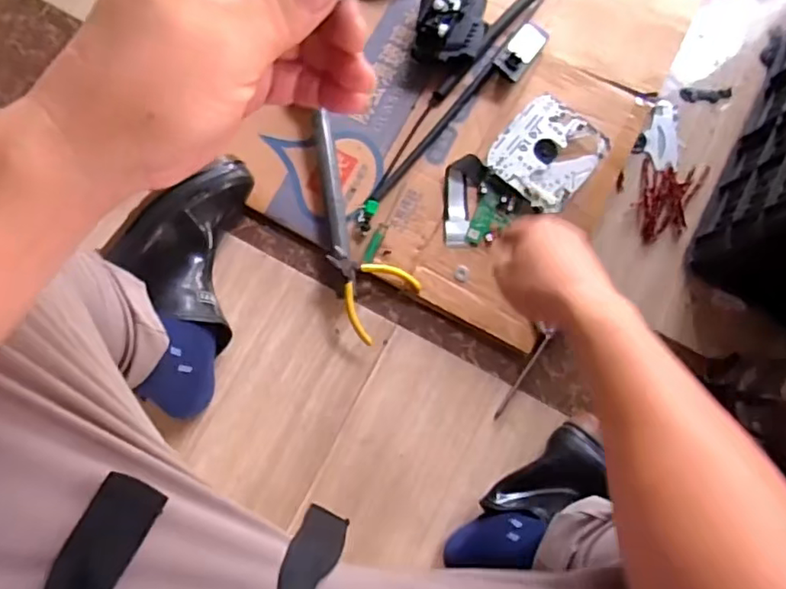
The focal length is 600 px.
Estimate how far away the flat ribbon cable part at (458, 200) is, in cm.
73.7
